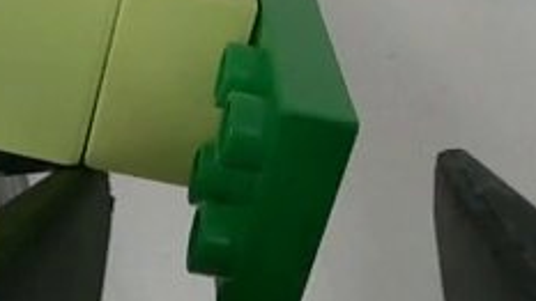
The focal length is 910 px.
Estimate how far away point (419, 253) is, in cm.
37.0
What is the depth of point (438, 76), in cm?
38.1
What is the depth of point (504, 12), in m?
0.371
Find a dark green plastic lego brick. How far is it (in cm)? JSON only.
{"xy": [265, 180], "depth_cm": 11.1}
